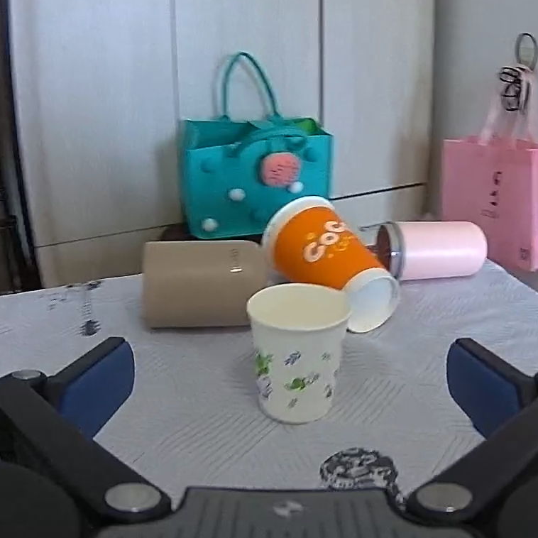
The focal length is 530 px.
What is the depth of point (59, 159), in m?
1.045
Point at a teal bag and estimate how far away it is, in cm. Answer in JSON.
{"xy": [240, 171], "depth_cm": 101.3}
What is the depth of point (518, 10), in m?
1.077
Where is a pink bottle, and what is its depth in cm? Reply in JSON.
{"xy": [410, 248], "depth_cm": 53.4}
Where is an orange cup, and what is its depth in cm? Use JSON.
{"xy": [307, 245], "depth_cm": 49.8}
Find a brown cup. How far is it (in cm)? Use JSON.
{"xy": [197, 283], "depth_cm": 43.6}
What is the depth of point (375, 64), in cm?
130.8
